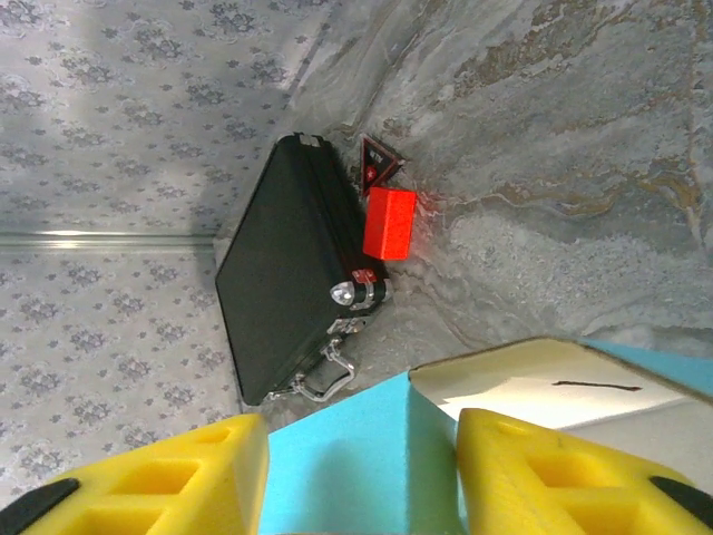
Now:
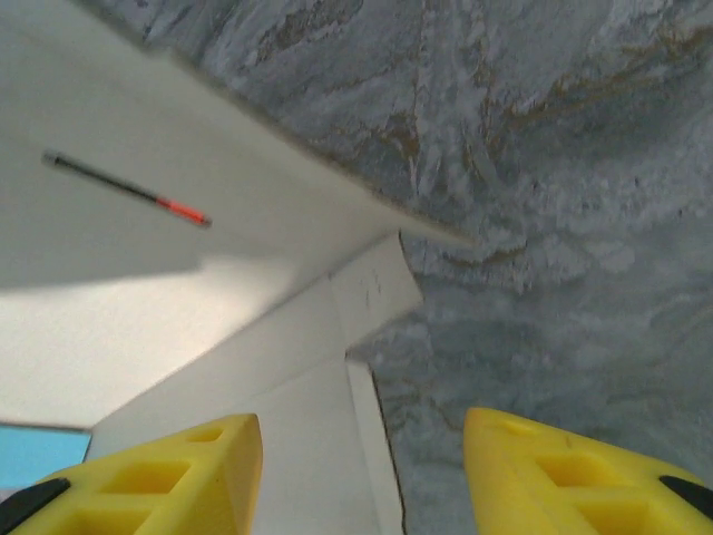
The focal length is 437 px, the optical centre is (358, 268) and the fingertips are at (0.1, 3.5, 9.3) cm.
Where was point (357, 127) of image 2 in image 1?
[605, 171]
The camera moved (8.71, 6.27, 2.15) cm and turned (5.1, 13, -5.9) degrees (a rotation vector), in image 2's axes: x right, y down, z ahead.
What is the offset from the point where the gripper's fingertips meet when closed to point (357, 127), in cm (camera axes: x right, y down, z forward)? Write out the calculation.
In image 1: (605, 171)
Lens distortion: small
Without the rotation = (605, 171) rotated by (-5.1, -13, 5.9) degrees = (491, 237)
Parallax in x = 491 - 357 = 134 px
Pixels from centre = 491 - 358 = 133 px
Depth = (focal length * move right - pixels from centre * move ahead) / parallax = (437 * 8.71 - 133 * 2.15) / 134 = (3806.27 - 285.95) / 134 = 3520.32 / 134 = 26.3 cm
Right of the camera = (x - centre x) * depth / focal length = (357 - 358) * 26.3 / 437 = -0.1 cm
Down from the camera = (y - centre y) * depth / focal length = (127 - 268) * 26.3 / 437 = -8.5 cm
Offset = (right, down, depth) - fingertips = (-0.1, -8.5, 26.3) - (0.1, 3.5, 9.3) = (-0.2, -12.0, 17.0) cm
Is that point where the fingertips would close? no
